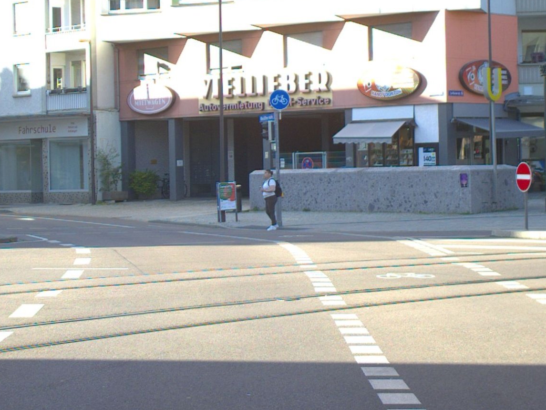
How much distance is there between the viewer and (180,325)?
623 inches

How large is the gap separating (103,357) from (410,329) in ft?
11.0

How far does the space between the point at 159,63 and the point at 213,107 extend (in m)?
4.14

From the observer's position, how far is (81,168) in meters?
73.9

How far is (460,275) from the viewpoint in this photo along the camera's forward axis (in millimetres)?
21574

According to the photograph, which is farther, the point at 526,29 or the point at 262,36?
the point at 262,36

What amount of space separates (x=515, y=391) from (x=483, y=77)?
1949 inches

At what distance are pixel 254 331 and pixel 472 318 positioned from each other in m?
2.34

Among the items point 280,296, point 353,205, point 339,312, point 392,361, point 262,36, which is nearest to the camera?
point 392,361

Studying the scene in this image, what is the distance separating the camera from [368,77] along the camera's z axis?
6249 cm

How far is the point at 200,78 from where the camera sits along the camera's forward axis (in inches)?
2720

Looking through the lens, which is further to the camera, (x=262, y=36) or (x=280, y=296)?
(x=262, y=36)

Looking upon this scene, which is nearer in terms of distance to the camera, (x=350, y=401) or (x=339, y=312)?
(x=350, y=401)

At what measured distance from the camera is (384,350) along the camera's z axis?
13.7 meters

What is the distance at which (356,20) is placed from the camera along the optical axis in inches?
2472

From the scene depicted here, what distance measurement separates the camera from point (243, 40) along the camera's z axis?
6745 centimetres

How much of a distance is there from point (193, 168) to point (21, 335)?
55149 mm

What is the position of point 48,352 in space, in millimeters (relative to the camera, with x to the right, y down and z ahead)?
(-1870, 1219, 13600)

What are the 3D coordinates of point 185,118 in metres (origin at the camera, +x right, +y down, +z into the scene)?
(-3.99, -3.94, 74.37)

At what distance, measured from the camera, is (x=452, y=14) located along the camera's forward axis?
59648 millimetres

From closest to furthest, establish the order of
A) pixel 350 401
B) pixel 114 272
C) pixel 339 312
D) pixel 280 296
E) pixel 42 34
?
pixel 350 401 < pixel 339 312 < pixel 280 296 < pixel 114 272 < pixel 42 34

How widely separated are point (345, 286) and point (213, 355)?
7.04 metres

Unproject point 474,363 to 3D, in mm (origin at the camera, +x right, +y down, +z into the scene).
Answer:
(1539, 1207, 12599)
